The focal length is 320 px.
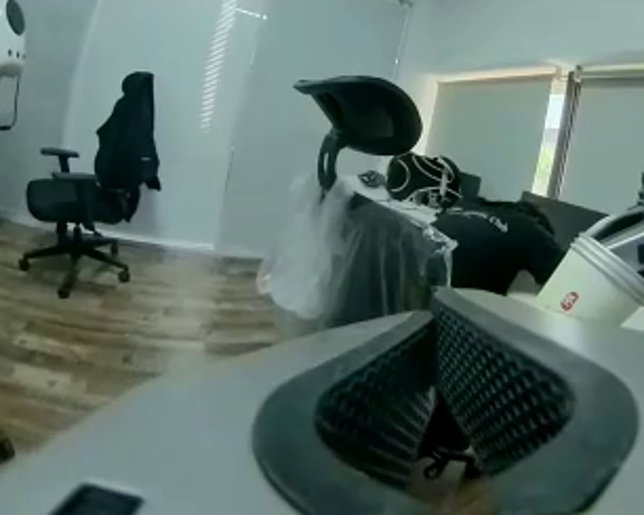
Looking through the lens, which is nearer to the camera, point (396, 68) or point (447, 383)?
point (447, 383)

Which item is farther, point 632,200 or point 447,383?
point 632,200

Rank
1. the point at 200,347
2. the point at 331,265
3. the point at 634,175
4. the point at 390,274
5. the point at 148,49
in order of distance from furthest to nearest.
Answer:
the point at 148,49 > the point at 200,347 > the point at 634,175 > the point at 331,265 > the point at 390,274

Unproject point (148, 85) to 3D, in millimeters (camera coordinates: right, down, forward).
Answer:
(-1095, -907, 1716)

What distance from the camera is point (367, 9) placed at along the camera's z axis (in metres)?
2.02

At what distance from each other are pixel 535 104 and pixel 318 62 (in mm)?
1645

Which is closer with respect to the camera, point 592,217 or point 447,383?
point 447,383

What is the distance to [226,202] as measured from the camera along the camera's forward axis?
247.2cm

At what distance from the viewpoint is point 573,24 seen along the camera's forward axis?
965 millimetres

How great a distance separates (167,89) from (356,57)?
56.64 inches

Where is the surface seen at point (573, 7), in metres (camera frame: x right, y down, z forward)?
(1.269, -1.253, 0.934)

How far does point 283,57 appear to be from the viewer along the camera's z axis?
2094 millimetres

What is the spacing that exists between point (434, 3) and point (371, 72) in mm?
924

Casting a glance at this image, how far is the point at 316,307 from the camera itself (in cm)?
69.1

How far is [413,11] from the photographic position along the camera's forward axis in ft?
6.75

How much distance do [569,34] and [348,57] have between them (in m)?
1.68

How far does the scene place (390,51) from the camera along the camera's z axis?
221.2cm

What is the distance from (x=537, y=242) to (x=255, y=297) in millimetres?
1748

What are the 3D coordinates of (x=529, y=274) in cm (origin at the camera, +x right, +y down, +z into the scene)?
(61.6, 9.1, 86.8)

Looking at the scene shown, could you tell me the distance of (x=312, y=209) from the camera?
659 mm

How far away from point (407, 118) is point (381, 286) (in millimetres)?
311

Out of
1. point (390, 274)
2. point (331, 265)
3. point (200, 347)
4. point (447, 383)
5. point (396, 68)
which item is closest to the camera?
point (447, 383)

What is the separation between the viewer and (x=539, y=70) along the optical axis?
132.9 centimetres
